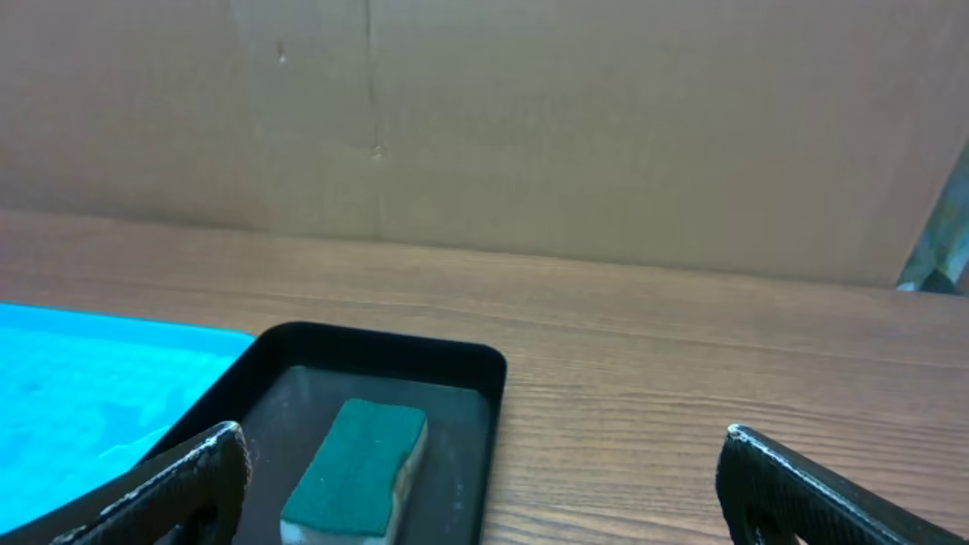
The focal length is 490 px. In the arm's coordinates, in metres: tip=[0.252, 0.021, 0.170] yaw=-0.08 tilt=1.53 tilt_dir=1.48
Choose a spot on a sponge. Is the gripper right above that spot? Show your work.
Sponge: pixel (348, 500)
Spot straight below the gripper: below the image
Offset right in the image: about -0.060 m
Offset up in the image: about 0.106 m
Image right, in the arm's axes = (cos(yaw), sin(yaw)) = (cos(-0.08), sin(-0.08)) = (0.997, -0.080)
Image up, in the arm's axes = (-sin(yaw), cos(yaw)) = (0.080, 0.997)
Move = offset right * image right + offset up * image up = -0.060 * (0.997, -0.080) + 0.106 * (0.080, 0.997) = (-0.051, 0.110) m
Target = tip + move = (0.252, 0.021) + (-0.051, 0.110) = (0.201, 0.131) m
Distance to move = sqrt((-0.051)^2 + 0.110^2) = 0.121 m
Lined up (within 0.02 m)? 0.121 >= 0.02, so no
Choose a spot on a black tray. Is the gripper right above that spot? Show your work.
Black tray: pixel (311, 365)
Spot straight below the gripper: below the image
Offset right in the image: about -0.126 m
Offset up in the image: about 0.249 m
Image right, in the arm's axes = (cos(yaw), sin(yaw)) = (cos(-0.08), sin(-0.08)) = (0.997, -0.080)
Image up, in the arm's axes = (-sin(yaw), cos(yaw)) = (0.080, 0.997)
Move = offset right * image right + offset up * image up = -0.126 * (0.997, -0.080) + 0.249 * (0.080, 0.997) = (-0.106, 0.258) m
Target = tip + move = (0.252, 0.021) + (-0.106, 0.258) = (0.146, 0.279) m
Distance to move = sqrt((-0.106)^2 + 0.258^2) = 0.279 m
Lined up (within 0.02 m)? 0.279 >= 0.02, so no
